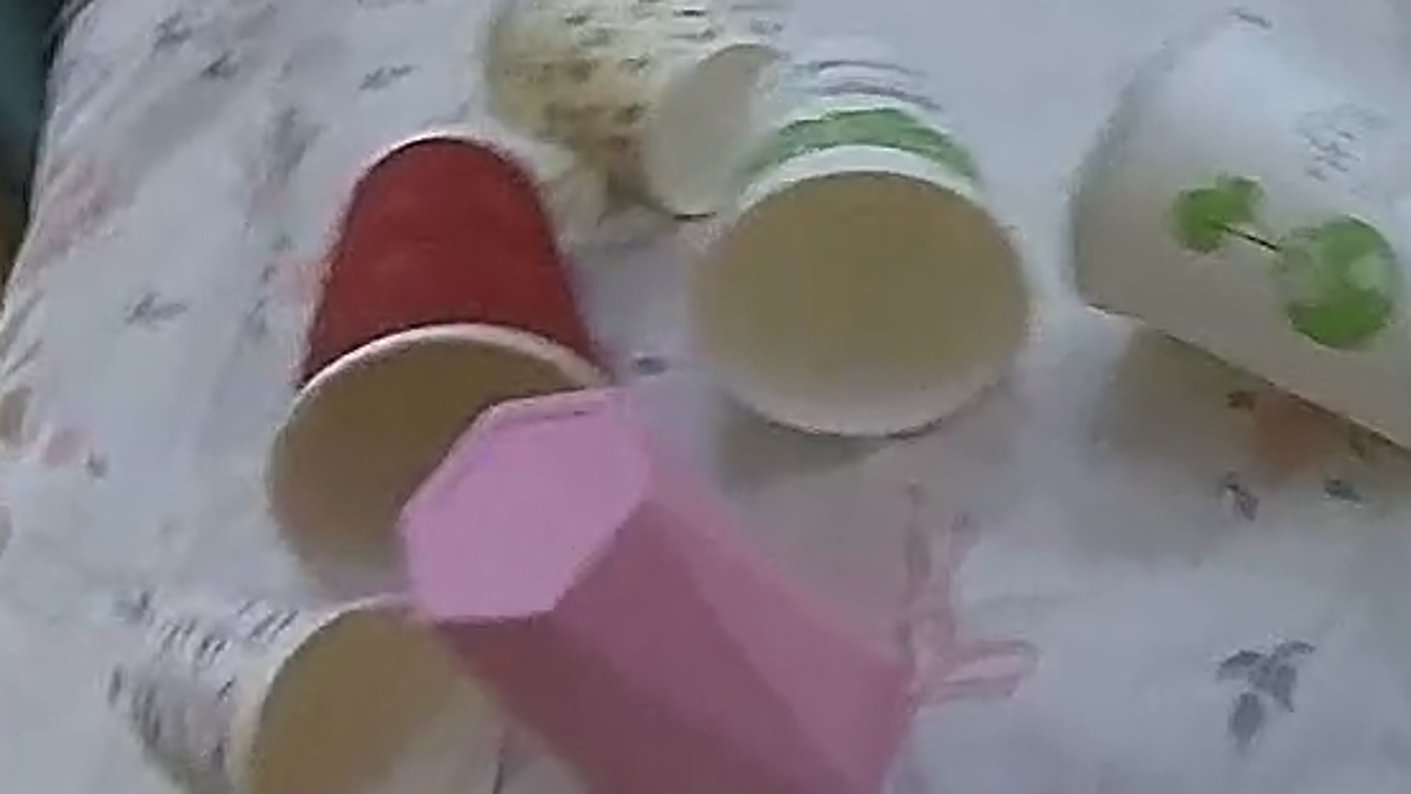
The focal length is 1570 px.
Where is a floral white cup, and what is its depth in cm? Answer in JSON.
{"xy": [335, 731], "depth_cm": 32.3}
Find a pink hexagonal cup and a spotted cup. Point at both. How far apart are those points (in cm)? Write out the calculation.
Pink hexagonal cup: pixel (654, 667), depth ≈ 26.7 cm
Spotted cup: pixel (616, 54), depth ≈ 41.9 cm
Difference across the image ≈ 14.7 cm
Depth difference = 41.9 - 26.7 = 15.2 cm
Distance = sqrt(difference across the image^2 + depth difference^2) = sqrt(14.7^2 + 15.2^2) = 21.1 cm
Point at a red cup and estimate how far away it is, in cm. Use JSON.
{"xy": [437, 335], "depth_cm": 32.8}
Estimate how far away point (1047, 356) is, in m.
0.360
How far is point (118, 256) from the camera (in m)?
0.540
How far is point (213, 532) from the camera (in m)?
0.445
